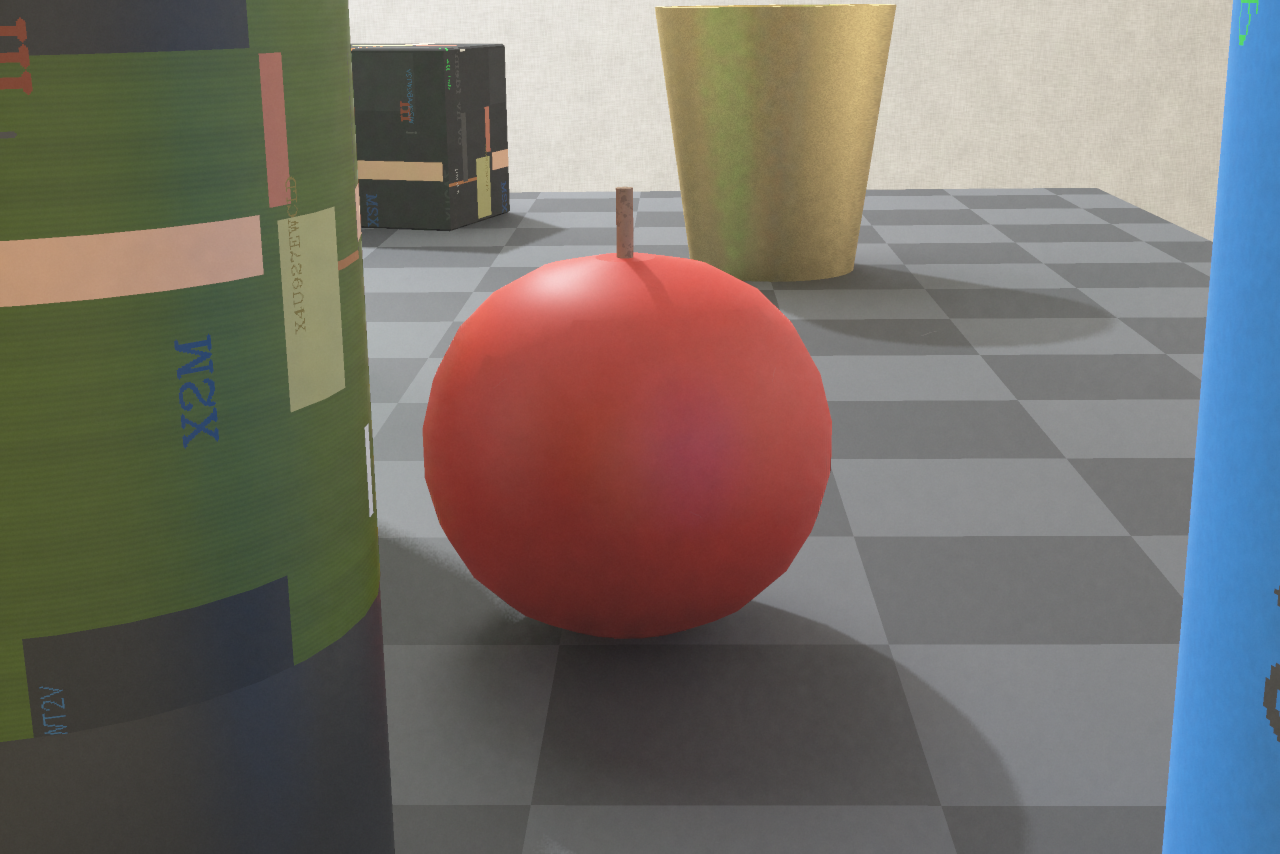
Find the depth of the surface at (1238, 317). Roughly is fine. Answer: 11cm.
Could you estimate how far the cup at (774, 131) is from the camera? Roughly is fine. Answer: 52cm.
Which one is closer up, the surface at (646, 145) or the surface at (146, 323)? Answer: The surface at (146, 323).
